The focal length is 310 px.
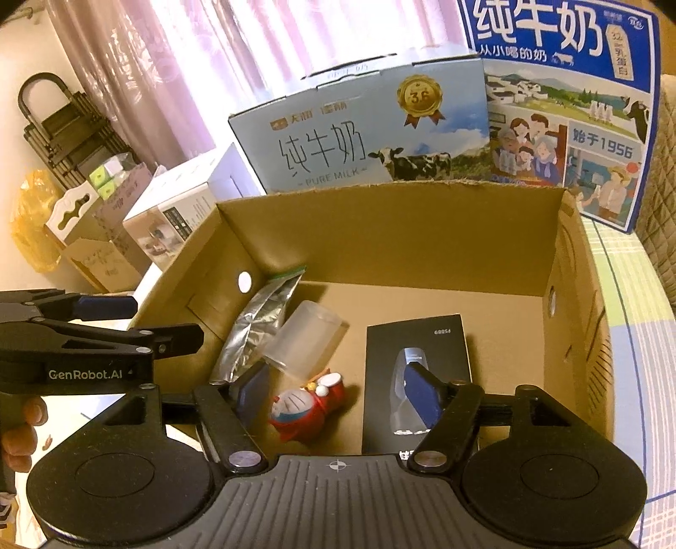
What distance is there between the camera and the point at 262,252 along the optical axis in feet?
1.15

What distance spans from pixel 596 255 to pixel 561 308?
157 mm

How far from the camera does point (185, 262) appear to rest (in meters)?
0.28

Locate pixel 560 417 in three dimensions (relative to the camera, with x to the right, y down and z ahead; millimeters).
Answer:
(60, 34, 65)

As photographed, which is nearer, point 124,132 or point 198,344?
point 198,344

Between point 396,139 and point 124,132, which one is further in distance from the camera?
point 124,132

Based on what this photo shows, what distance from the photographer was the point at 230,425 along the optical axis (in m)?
0.07

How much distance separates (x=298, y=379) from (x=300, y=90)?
11.09 inches

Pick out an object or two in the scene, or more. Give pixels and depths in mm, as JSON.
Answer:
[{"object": "foil pouch", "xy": [258, 325], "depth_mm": 288}, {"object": "toy", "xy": [306, 408], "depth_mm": 232}, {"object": "milk case", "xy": [363, 135], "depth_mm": 298}, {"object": "cup", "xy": [306, 340], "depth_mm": 300}, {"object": "blue milk carton", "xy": [562, 106], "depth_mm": 226}, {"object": "black box", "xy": [382, 373], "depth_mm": 226}]

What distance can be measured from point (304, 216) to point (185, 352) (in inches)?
6.76

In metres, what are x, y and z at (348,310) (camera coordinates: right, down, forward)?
(0.011, 0.019, 0.327)

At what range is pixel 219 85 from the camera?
1072mm

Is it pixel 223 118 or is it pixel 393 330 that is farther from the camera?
pixel 223 118

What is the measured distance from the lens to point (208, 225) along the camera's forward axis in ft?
0.98

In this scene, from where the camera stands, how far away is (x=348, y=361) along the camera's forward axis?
0.29 m

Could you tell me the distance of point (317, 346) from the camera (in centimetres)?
29.9

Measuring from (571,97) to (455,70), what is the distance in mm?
131

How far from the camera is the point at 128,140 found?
1.33 m
